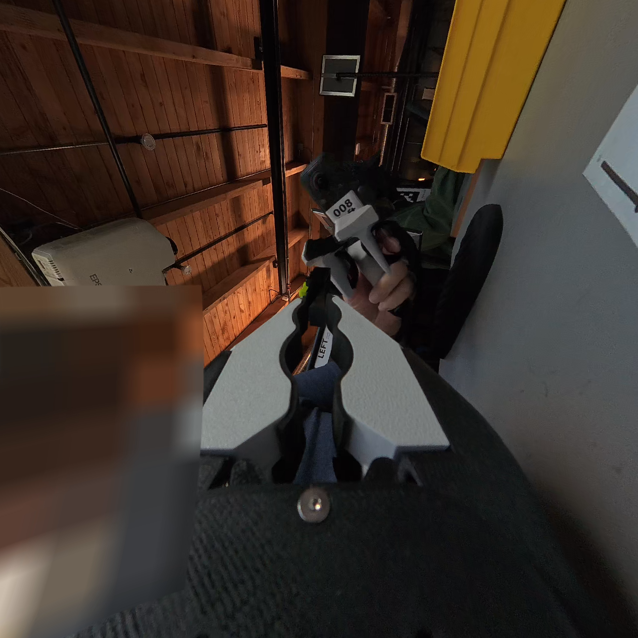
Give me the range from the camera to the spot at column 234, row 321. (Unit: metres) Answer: 4.56 metres
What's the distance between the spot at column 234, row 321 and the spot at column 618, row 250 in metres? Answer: 4.72 metres
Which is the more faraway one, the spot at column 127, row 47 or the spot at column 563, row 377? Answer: the spot at column 127, row 47
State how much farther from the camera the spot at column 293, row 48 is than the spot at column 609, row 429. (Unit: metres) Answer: 4.01 metres
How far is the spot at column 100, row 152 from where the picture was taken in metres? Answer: 2.20 metres
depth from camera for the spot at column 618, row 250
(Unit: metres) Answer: 0.09 metres
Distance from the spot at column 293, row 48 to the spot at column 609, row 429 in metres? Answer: 5.79 metres
